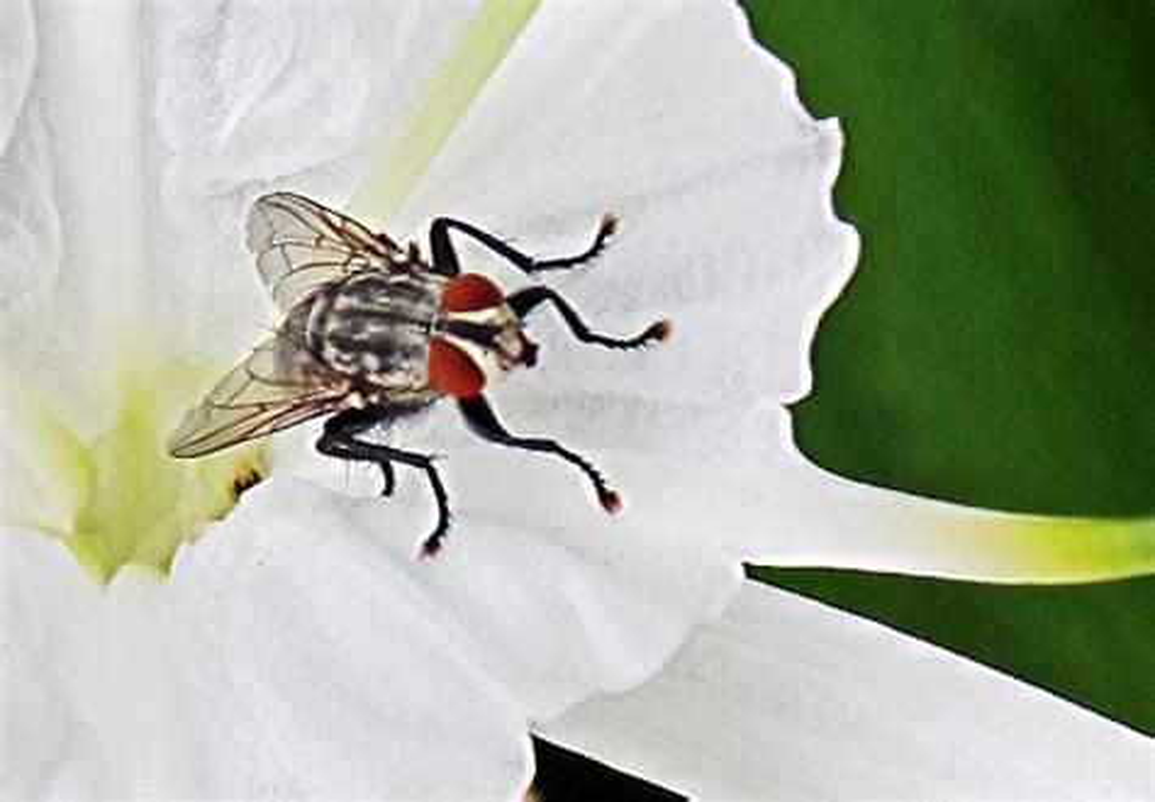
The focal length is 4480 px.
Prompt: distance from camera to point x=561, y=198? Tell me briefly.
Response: Along the camera's viewing axis, point x=561, y=198 is 13.2 cm out.

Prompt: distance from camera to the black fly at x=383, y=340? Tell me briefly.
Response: Along the camera's viewing axis, the black fly at x=383, y=340 is 13.0 cm out.

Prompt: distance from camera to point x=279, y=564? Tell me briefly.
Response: Along the camera's viewing axis, point x=279, y=564 is 12.6 cm out.

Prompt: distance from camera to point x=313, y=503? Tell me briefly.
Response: Along the camera's viewing axis, point x=313, y=503 is 12.8 cm out.

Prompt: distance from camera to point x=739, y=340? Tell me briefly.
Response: Along the camera's viewing axis, point x=739, y=340 is 12.9 cm out.

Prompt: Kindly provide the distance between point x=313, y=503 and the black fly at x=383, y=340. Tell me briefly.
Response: The actual distance between point x=313, y=503 and the black fly at x=383, y=340 is close to 0.5 cm.

